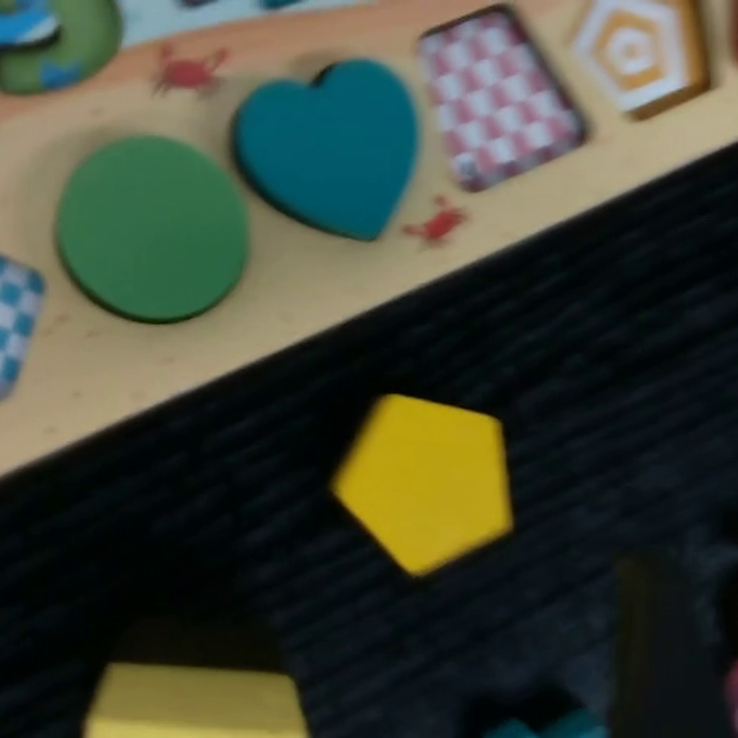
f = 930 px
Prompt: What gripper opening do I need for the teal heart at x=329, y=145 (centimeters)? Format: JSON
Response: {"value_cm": 3}

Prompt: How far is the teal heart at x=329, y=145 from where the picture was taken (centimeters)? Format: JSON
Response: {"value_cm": 19}

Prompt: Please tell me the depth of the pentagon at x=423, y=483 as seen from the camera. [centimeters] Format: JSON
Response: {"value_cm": 19}

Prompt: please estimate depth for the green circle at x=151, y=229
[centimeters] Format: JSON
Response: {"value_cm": 17}

